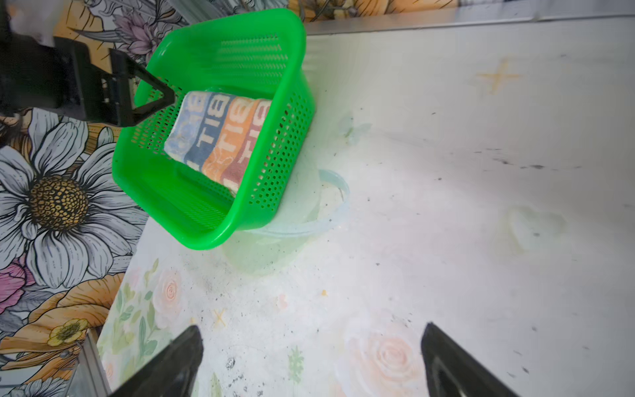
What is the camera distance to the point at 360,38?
0.991 feet

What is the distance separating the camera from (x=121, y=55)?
21.4 centimetres

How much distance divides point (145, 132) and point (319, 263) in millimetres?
418

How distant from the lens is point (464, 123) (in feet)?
0.71

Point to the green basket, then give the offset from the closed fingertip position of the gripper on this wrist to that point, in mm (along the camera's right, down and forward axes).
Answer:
(206, 237), offset (-108, -24, 135)

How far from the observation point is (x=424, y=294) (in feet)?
0.68

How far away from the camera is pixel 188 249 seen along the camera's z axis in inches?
15.76

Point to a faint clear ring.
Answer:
[309,220]

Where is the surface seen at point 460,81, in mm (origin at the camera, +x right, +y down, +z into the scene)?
(152, -123, 227)

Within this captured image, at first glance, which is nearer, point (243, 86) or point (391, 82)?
point (391, 82)

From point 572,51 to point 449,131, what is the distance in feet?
0.34

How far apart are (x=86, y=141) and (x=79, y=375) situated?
0.50 metres

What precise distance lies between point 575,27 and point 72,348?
96.0cm

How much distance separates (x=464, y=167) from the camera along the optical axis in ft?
0.69

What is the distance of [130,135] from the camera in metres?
0.41

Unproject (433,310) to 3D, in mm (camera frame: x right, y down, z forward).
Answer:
(110, 84, 200)

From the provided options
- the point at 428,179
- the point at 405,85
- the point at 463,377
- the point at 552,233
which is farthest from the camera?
the point at 405,85

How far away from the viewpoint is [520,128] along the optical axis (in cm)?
19.5

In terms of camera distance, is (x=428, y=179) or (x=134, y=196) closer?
(x=428, y=179)
